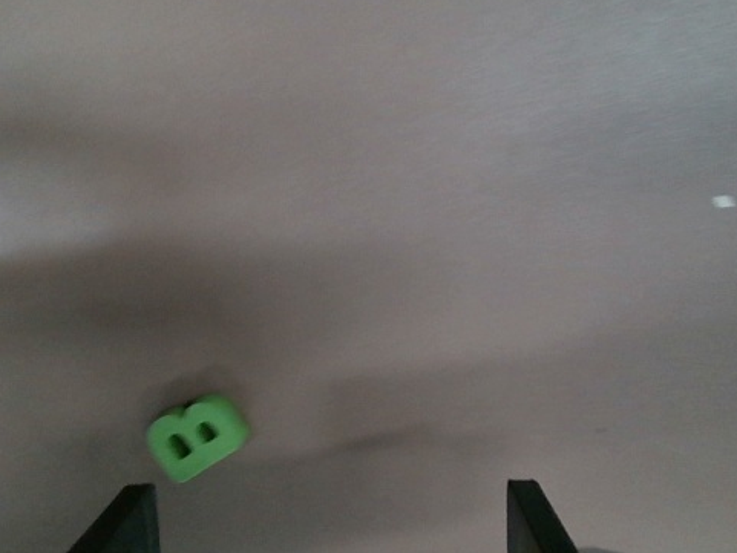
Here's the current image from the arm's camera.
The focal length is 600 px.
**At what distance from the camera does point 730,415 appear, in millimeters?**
about 207 mm

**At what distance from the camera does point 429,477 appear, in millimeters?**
about 218 mm

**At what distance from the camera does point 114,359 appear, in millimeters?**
about 219 mm

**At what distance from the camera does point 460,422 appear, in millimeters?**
about 214 mm

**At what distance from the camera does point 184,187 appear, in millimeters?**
about 207 mm

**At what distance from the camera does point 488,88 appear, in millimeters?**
about 196 mm

